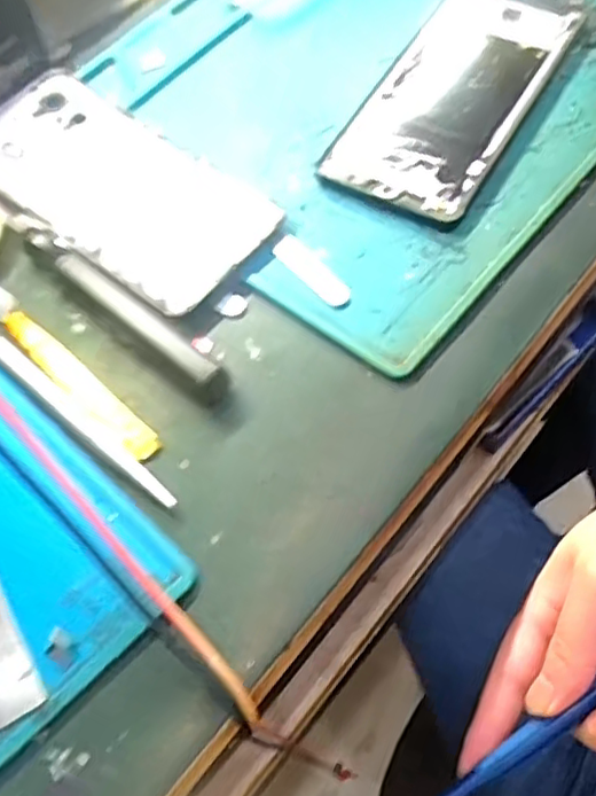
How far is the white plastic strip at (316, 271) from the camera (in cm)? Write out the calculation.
Opposite edges: (279, 241), (348, 304)
Actual size across the line of sight ≈ 4.2 cm
Apparent size = √((348 − 279)² + (304 − 241)²) = 93 px
Focal length ≈ 720 px
Distance from the camera = focal length × actual size / apparent size = 720 × 4.2 / 93 = 32.5 cm
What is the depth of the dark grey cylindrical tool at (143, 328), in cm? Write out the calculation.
Opposite edges: (65, 254), (225, 396)
Actual size across the line of sight ≈ 9.1 cm
Apparent size = √((225 − 65)² + (396 − 254)²) = 214 px
Distance from the camera = focal length × actual size / apparent size = 720 × 9.1 / 214 = 30.6 cm
